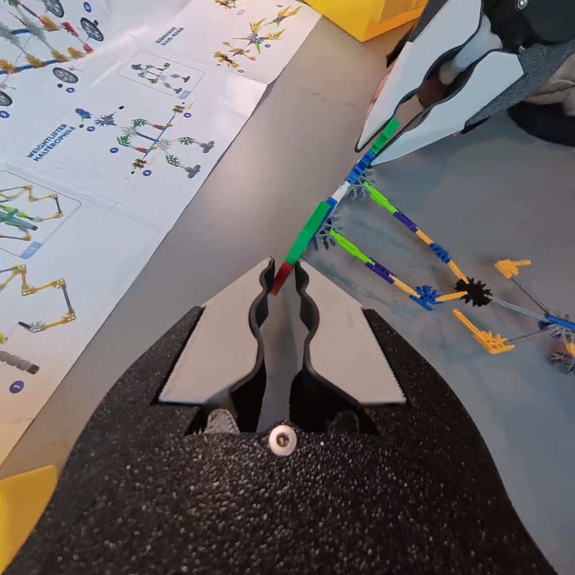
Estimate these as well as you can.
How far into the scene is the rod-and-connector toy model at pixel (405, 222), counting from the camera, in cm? 18.8 cm
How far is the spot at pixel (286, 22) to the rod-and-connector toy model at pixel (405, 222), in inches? 12.5 in
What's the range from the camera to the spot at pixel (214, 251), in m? 0.185 m
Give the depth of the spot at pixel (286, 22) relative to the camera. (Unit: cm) 30.2 cm
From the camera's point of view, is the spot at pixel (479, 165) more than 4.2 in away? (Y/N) Y
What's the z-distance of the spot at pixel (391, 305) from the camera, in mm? 183 mm
